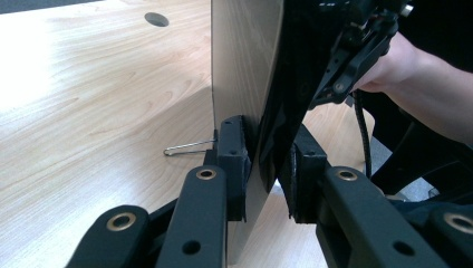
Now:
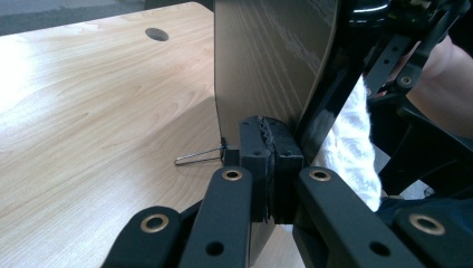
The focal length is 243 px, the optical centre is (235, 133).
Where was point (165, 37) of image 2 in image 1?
[165, 22]
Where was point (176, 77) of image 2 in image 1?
[173, 65]
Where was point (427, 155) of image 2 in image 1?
[431, 157]
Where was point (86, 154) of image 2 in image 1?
[73, 140]
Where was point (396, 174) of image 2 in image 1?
[395, 173]
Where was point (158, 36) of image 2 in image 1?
[158, 21]
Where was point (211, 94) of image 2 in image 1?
[208, 84]
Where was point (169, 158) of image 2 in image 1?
[158, 147]
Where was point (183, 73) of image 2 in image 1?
[181, 60]
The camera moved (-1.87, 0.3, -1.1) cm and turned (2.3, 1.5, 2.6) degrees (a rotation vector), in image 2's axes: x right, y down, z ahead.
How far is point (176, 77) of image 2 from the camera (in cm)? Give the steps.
Match in image 1: (173, 65)
Lens distortion: small
Without the rotation = (173, 65) rotated by (-2.3, -1.5, -2.6) degrees = (164, 78)
Shift in x = 164 - 176 = -12 px
Pixels from centre = 164 - 235 = -71 px
Depth = (focal length * move right - pixels from centre * move ahead) / shift = (243 * (-1.87) - (-71) * (-1.1)) / (-12) = (-454.41 - 78.1) / (-12) = -532.51 / (-12) = 44.4 cm
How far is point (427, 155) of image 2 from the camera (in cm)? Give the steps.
Match in image 1: (431, 157)
Lens distortion: small
Without the rotation = (431, 157) rotated by (-2.3, -1.5, -2.6) degrees = (423, 158)
Shift in x = 423 - 427 = -4 px, too small to triangulate
Depth ≈ 50.0 cm
